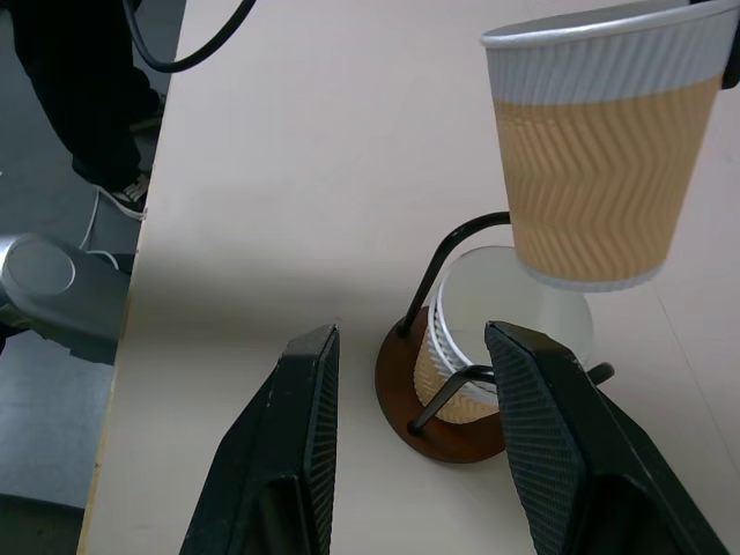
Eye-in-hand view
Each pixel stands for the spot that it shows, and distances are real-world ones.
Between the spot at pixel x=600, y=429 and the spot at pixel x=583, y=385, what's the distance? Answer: about 0.008m
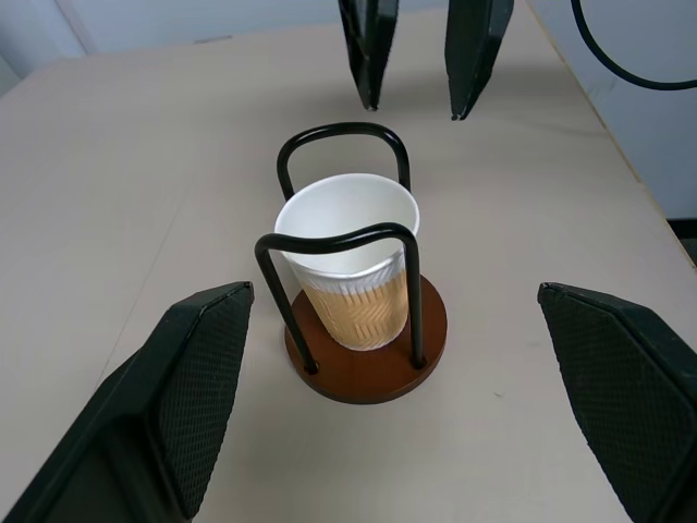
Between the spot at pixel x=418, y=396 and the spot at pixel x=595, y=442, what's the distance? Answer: about 0.172m
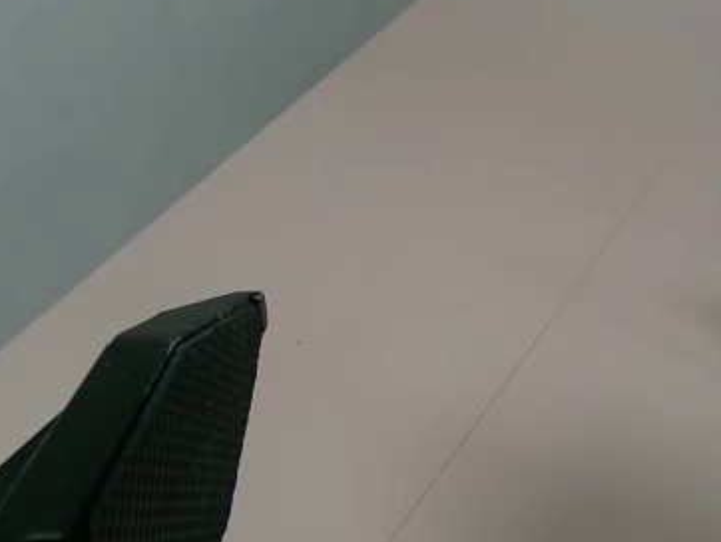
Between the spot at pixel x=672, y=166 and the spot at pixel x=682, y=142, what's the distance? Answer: about 0.021m
